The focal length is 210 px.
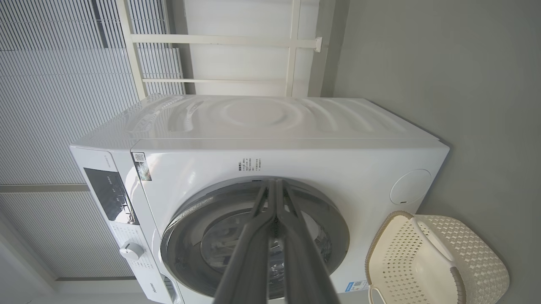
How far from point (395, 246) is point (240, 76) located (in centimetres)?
118.6

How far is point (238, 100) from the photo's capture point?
752 millimetres

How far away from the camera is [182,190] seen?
0.459m

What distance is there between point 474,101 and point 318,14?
1045mm

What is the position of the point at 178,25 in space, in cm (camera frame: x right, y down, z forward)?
(-49.1, -78.8, 112.5)

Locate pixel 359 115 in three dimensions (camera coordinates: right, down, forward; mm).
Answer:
(290, -168, 649)

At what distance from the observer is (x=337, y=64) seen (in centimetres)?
108.0

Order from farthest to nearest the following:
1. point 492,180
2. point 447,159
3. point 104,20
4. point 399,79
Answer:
point 104,20 → point 399,79 → point 447,159 → point 492,180

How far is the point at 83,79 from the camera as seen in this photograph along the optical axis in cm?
119.6

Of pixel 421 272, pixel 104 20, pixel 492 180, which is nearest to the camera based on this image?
pixel 492 180

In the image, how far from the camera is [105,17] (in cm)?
106.0

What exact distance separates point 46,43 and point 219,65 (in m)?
0.948

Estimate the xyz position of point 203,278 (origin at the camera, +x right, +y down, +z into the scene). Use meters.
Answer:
(-0.187, 0.320, 0.601)

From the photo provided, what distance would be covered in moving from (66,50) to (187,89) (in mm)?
668

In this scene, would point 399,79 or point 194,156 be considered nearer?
point 194,156

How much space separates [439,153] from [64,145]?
6.547ft

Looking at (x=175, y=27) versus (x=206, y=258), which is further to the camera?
(x=175, y=27)

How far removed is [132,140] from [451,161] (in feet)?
2.386

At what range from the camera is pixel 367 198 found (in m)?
0.518

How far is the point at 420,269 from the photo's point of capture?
1.920 ft

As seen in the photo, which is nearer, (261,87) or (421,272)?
(421,272)

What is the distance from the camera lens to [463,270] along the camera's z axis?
1.118ft

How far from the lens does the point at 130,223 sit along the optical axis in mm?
504
